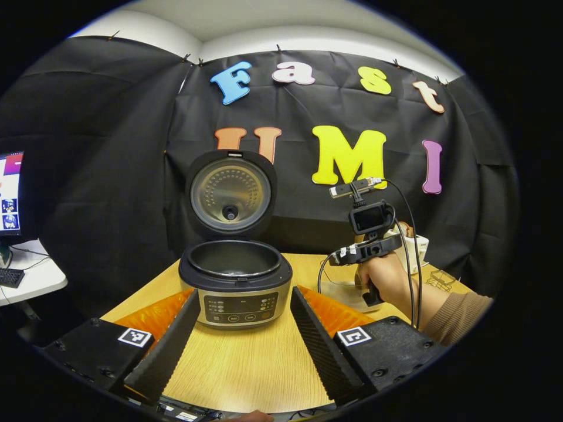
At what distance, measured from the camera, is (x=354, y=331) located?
0.071 m

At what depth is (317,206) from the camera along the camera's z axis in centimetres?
76.3

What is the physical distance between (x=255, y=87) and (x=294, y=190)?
0.654m

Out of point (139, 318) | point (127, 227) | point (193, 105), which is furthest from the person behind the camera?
point (193, 105)

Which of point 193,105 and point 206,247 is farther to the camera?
point 193,105

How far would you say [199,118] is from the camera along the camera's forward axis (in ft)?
2.604

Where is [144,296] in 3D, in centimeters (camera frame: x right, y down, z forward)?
(-30.8, 23.2, 30.1)

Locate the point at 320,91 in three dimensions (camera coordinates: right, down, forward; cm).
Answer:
(21.6, -63.7, 70.2)

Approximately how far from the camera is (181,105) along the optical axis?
30.66 inches

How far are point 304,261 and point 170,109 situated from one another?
111.7 centimetres

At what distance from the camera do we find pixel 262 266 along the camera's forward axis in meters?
0.386

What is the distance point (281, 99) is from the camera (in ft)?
2.475

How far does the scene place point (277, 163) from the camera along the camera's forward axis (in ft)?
2.550

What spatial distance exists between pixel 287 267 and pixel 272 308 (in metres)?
0.090

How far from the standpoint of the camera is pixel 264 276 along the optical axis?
0.943 feet

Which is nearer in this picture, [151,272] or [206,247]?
[206,247]

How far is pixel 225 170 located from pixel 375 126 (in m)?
0.697
